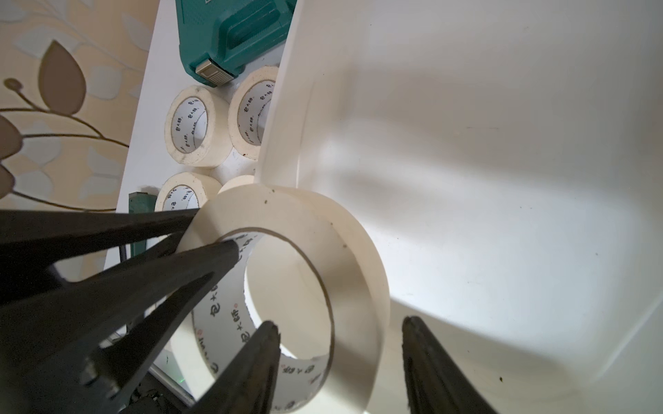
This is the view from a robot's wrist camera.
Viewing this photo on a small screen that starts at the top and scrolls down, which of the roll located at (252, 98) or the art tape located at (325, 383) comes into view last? The art tape.
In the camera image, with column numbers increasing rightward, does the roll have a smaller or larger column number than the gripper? Smaller.
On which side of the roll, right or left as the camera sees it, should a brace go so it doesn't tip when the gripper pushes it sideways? Left.
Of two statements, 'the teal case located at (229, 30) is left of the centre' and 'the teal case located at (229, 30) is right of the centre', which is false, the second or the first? The second.
